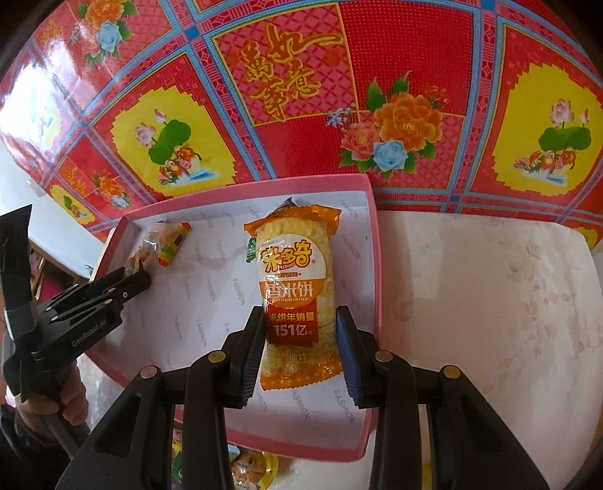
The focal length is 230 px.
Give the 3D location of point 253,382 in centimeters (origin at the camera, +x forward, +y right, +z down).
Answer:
(7.8, -1.9, 5.0)

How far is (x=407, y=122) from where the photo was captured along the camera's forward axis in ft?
0.353

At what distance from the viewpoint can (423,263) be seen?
0.142 meters

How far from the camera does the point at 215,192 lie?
0.607ft

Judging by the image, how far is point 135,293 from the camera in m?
0.169

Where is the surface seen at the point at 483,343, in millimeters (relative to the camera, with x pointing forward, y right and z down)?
(103, 113, 57)

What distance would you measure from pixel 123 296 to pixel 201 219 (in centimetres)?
10.7

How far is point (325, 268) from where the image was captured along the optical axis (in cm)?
11.4

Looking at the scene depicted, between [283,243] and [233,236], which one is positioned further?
[233,236]

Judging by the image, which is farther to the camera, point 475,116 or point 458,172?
point 458,172

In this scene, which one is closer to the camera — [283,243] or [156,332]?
[283,243]

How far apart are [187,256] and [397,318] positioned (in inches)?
7.08

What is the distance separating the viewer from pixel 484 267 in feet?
0.411

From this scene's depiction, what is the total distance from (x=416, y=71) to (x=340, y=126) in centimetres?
5.7

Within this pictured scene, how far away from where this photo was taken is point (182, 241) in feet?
0.671

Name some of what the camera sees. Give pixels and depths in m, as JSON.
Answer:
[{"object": "pale marble-look table", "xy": [482, 302], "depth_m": 0.115}, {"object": "orange rice cracker pack", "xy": [296, 287], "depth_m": 0.110}]

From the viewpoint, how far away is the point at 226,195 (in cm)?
18.7

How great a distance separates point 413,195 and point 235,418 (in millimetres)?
202
